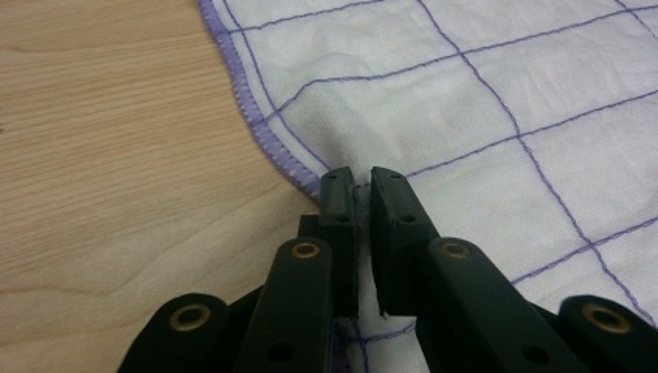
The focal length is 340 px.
foreground pick, the spot at pixel (59, 126) vs the spot at pixel (309, 355) = the spot at pixel (309, 355)
the spot at pixel (267, 181) camera distance = 4.6 inches
measured distance the spot at pixel (267, 181) to the spot at pixel (309, 355) = 3.0 inches
d(the spot at pixel (388, 199), the spot at pixel (585, 257)) = 3.2 inches
farther of the spot at pixel (388, 199) and the spot at pixel (138, 62) = the spot at pixel (138, 62)
